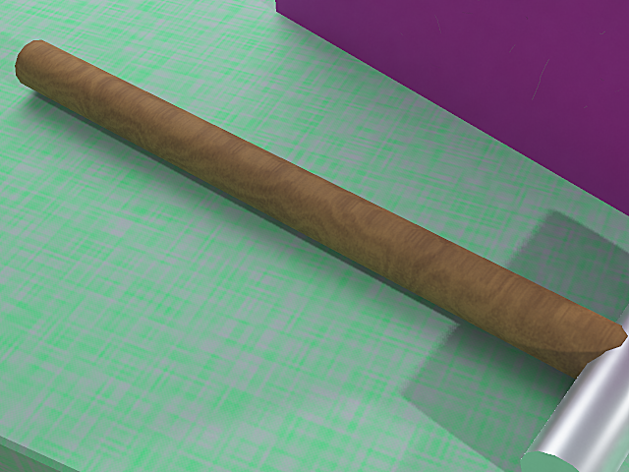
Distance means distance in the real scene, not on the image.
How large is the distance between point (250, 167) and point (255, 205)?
1.6 cm

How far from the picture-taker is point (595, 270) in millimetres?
373

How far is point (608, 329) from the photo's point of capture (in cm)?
32.0

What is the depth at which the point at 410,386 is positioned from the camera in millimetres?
336

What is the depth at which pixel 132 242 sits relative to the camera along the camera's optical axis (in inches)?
15.47

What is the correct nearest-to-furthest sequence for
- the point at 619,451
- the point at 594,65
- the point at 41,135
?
the point at 619,451 < the point at 594,65 < the point at 41,135

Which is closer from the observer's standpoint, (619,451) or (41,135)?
(619,451)

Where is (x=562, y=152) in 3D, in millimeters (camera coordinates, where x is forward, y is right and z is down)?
(404, 110, -37)

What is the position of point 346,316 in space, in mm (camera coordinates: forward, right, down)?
(361, 13, 32)

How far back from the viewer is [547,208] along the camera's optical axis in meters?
0.40

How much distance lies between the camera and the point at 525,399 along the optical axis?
1.085 ft

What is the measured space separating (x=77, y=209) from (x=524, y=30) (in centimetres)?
20.9

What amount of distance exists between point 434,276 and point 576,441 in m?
0.08

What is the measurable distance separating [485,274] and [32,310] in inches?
7.06

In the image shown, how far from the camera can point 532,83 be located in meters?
0.40

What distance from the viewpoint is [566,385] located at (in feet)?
1.10

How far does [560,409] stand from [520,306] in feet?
0.14

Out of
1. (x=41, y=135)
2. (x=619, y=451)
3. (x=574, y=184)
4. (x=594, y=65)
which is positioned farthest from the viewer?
(x=41, y=135)

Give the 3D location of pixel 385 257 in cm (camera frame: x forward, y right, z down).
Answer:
(35.6, 2.8, 0.8)

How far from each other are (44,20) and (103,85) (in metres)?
0.12

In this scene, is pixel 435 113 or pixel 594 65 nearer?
pixel 594 65

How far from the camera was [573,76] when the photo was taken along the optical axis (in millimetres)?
377

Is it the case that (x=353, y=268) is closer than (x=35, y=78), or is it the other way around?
(x=353, y=268)
